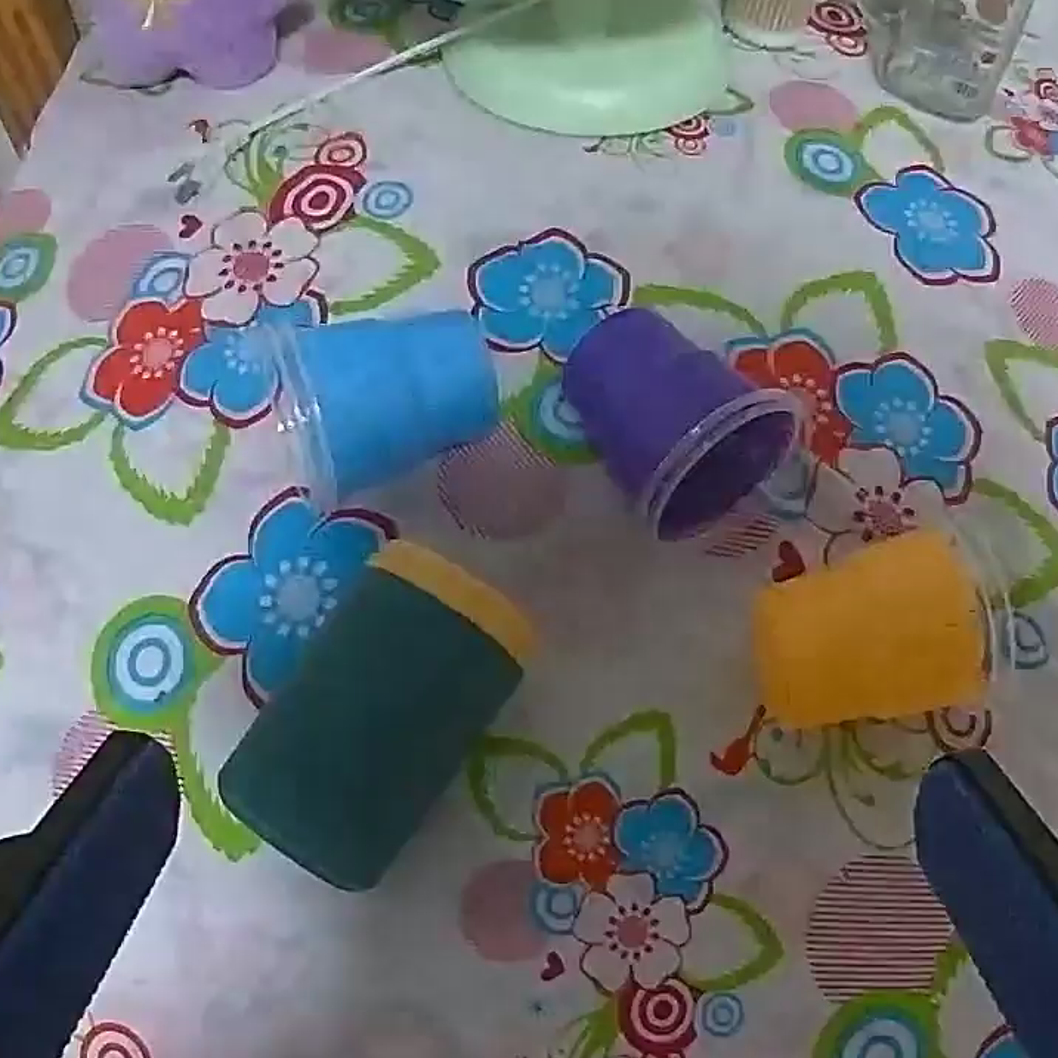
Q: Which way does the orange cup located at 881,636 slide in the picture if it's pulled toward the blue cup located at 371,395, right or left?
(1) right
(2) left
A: 2
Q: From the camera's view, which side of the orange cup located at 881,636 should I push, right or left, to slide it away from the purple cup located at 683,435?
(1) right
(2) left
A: 2
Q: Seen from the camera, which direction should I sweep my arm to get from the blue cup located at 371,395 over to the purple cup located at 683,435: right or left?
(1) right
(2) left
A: 1
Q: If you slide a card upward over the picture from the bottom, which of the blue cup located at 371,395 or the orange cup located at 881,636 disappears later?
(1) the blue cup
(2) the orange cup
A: 1
